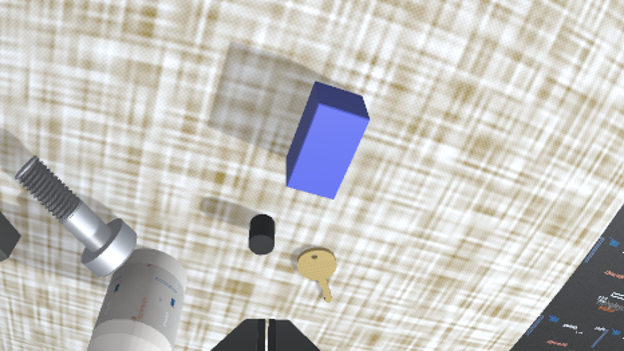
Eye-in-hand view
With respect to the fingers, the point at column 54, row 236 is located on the left.
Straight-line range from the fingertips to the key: 21.7 cm.
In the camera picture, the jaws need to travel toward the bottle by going down.
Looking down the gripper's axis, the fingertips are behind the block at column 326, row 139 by 14.3 cm.
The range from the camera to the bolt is 29.6 cm.
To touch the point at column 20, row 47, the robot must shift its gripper 14.0 cm left, 4.6 cm up and 17.1 cm forward.
